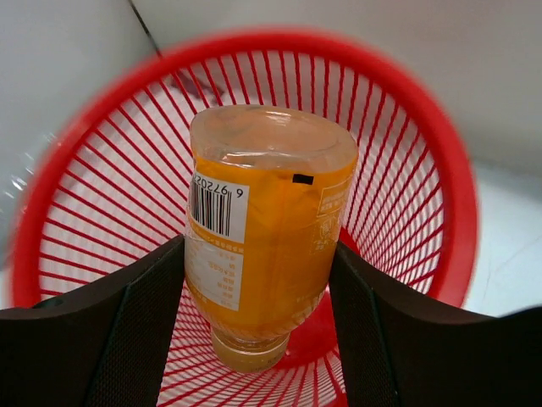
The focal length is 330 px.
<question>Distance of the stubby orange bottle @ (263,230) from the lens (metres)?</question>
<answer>0.11 metres.</answer>
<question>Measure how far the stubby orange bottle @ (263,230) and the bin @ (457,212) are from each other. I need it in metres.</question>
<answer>0.12 metres.</answer>
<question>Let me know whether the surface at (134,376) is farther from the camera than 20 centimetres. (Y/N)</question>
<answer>N.</answer>
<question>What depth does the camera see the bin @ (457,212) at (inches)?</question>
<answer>7 inches.</answer>
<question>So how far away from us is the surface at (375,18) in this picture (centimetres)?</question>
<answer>32 centimetres.</answer>
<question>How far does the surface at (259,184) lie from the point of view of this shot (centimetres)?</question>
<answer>10 centimetres.</answer>
